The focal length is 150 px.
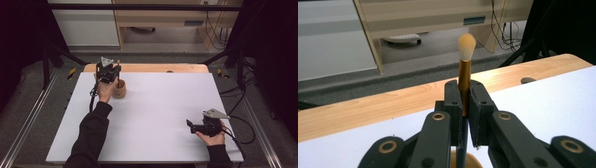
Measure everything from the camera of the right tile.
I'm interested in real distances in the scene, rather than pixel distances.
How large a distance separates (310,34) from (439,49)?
1057 millimetres

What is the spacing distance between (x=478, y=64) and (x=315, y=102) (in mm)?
1380

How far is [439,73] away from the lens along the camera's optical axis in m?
1.365

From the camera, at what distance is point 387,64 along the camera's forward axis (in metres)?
1.462

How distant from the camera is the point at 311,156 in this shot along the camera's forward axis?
0.765 feet

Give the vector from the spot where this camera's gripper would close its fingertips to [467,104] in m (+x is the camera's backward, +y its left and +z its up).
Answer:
(0.011, -0.004, -0.006)

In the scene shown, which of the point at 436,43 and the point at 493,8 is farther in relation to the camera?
the point at 436,43

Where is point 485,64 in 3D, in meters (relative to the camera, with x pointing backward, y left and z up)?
(-1.516, -0.379, 0.200)

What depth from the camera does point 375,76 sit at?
133.1 cm

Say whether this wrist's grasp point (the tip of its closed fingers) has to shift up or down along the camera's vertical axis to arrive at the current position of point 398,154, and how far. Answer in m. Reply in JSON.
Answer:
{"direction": "down", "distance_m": 0.017}

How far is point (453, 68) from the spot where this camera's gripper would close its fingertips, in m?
1.322

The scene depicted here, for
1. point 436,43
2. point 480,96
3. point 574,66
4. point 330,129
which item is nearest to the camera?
point 480,96

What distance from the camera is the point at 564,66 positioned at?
45.7 centimetres

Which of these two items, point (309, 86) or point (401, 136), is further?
point (309, 86)

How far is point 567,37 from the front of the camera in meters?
1.158

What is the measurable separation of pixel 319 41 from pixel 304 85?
0.444 meters

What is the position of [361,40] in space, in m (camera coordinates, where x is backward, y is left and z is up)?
(-1.124, 0.635, 0.327)

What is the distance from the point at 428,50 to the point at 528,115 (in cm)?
146.8

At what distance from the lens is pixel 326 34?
3.375 ft

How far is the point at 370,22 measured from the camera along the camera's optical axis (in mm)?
1088

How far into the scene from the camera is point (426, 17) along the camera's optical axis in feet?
3.924

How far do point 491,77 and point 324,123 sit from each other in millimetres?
391

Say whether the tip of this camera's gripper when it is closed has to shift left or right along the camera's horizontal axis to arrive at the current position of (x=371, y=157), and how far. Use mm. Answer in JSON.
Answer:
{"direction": "left", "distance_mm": 36}

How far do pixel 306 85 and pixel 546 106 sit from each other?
5.275 ft

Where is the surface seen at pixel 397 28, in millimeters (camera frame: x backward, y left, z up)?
(-1178, 385, 434)

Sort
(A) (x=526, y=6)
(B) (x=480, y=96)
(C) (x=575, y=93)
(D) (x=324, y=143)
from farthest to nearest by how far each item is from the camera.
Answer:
(A) (x=526, y=6), (C) (x=575, y=93), (D) (x=324, y=143), (B) (x=480, y=96)

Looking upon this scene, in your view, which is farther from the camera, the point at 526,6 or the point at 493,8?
the point at 526,6
